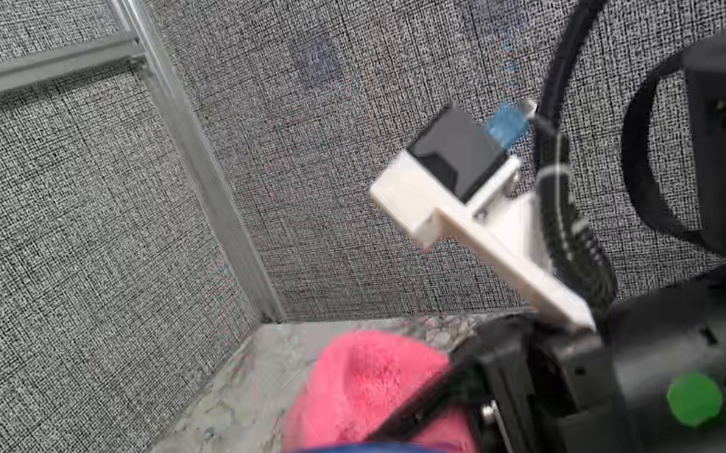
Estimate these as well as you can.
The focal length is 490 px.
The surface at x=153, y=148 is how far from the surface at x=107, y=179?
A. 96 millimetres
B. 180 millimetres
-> A.
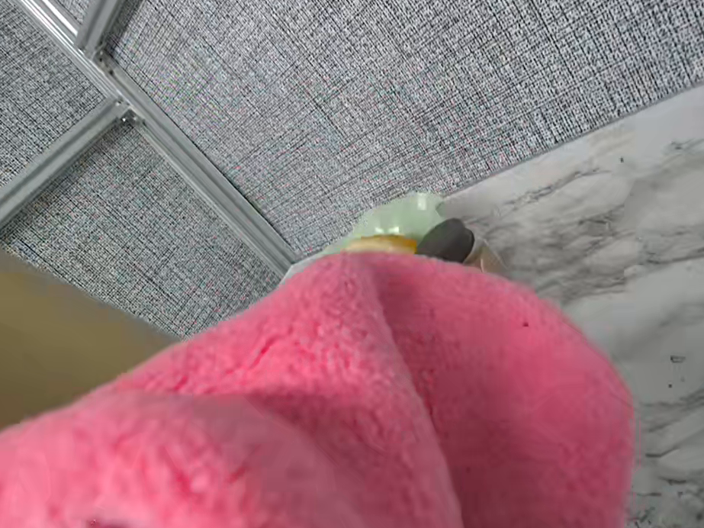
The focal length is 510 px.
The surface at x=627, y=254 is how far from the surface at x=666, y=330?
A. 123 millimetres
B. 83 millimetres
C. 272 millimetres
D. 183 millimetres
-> B.
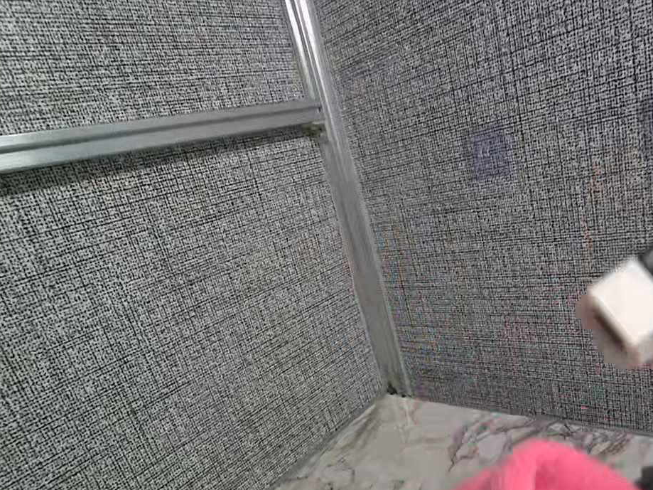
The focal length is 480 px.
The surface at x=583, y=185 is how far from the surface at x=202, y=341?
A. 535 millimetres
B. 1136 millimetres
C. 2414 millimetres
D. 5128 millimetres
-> A.
